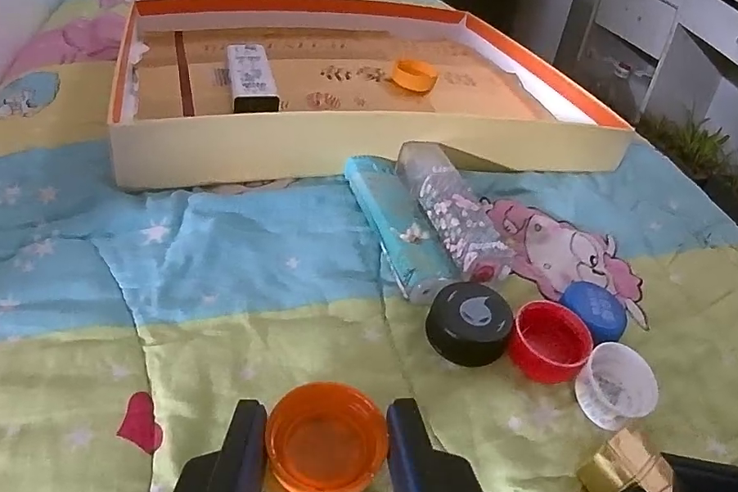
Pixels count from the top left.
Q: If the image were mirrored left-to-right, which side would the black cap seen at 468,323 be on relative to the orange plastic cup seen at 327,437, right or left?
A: Left.
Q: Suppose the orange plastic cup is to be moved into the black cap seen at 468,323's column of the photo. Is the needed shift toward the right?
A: Yes.
